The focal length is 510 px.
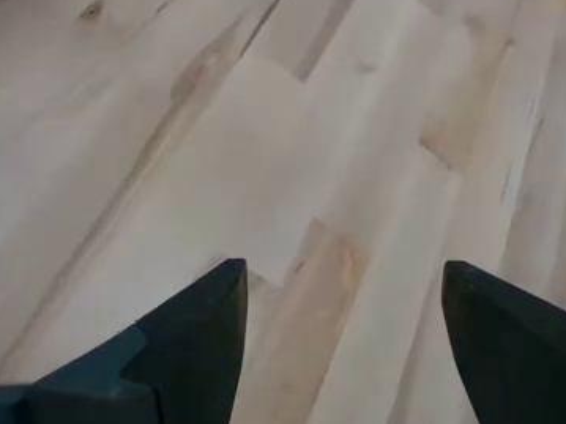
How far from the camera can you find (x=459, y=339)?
0.317 ft

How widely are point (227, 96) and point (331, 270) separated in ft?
0.401

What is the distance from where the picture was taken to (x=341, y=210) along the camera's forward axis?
0.317m

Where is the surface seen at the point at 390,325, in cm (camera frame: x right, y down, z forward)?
(6.5, 6.8, 30.6)

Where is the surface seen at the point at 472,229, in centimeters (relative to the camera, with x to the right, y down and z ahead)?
(13.2, 1.2, 35.0)

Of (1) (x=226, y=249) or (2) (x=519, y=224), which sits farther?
(2) (x=519, y=224)

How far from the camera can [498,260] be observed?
1.152 feet

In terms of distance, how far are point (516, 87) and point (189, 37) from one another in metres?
0.271

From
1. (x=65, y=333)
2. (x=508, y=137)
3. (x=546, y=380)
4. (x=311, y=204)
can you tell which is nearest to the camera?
(x=546, y=380)

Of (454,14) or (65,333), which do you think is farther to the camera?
(454,14)

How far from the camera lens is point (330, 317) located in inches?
11.58

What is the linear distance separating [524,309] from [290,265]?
218 millimetres

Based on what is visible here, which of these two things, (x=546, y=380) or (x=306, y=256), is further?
(x=306, y=256)

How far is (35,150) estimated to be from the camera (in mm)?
262

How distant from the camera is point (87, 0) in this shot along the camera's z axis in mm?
297

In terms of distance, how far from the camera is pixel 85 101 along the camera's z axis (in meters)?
0.279

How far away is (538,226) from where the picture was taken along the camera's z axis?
375 millimetres

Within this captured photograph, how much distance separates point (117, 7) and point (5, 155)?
0.365 feet

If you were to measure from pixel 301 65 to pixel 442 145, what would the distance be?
117 mm

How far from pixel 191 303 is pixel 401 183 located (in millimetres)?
275

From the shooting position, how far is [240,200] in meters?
0.295

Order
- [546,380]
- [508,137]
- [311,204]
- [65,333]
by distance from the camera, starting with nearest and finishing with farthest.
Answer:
[546,380], [65,333], [311,204], [508,137]

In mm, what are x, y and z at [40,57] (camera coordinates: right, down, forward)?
(-131, -84, 277)
